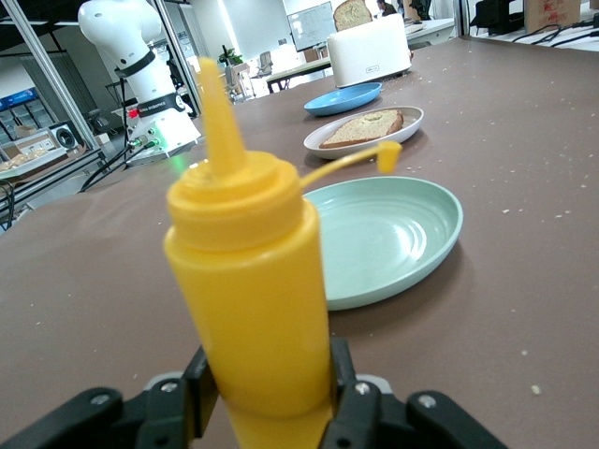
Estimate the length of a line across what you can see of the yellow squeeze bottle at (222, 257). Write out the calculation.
Actual size ≈ 3.8 cm
Edges: (170, 262), (319, 248)
Size in pixels = √((319 - 170)² + (262 - 248)²) = 150 px
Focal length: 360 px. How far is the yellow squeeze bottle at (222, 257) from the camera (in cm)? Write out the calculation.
Distance = focal length · actual size / size in pixels = 360 · 3.8 / 150 = 9.1 cm
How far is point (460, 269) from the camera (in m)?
0.268
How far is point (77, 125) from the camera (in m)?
1.860
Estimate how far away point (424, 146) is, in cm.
51.4
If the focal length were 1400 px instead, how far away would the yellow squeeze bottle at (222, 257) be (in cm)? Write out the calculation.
Distance = focal length · actual size / size in pixels = 1400 · 3.8 / 150 = 35.5 cm
